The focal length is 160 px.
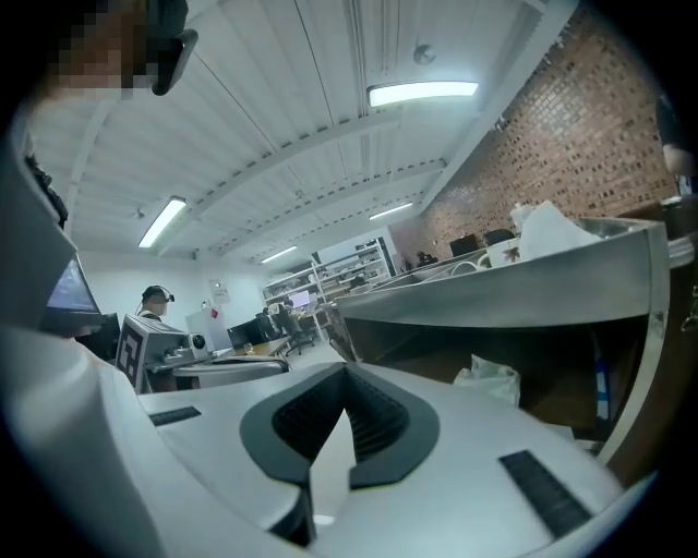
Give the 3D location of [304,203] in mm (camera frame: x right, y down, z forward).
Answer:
(-805, -1393, 2809)

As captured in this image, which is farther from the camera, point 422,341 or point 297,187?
point 297,187

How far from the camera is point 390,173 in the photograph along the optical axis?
100.86 inches

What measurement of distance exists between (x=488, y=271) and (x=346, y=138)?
2.017 metres

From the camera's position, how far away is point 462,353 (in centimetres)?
45.8

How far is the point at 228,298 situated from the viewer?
3094mm

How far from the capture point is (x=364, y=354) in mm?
621

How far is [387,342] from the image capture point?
676mm

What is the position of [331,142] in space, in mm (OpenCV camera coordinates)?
(-190, -1481, 1469)

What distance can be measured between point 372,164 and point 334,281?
8.038 feet

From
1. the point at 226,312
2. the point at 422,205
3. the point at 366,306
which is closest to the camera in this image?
the point at 366,306

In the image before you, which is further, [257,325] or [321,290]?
[321,290]

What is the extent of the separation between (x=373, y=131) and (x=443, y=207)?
2.330m

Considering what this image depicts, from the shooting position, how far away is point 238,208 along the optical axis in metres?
2.170

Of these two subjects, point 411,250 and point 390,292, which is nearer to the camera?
point 390,292

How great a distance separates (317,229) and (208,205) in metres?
2.332

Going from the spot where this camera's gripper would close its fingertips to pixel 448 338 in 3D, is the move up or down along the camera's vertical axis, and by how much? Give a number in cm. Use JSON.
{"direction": "down", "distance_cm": 19.4}

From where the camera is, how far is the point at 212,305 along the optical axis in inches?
105.95

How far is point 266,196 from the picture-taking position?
2.195 m

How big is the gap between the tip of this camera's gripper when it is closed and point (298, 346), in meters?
3.726

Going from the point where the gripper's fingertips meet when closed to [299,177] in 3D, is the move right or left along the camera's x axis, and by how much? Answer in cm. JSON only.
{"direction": "left", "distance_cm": 69.4}

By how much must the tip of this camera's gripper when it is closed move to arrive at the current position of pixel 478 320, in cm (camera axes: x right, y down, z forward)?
(18.8, 0.6, 8.4)

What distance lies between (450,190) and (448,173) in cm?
30.8

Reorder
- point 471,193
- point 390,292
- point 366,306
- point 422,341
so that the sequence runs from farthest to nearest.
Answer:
point 471,193 → point 422,341 → point 366,306 → point 390,292

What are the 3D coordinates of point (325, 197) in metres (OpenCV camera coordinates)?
(-0.418, -1.473, 2.782)

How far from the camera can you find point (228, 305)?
3.038 meters

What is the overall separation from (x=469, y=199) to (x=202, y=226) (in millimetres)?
4412
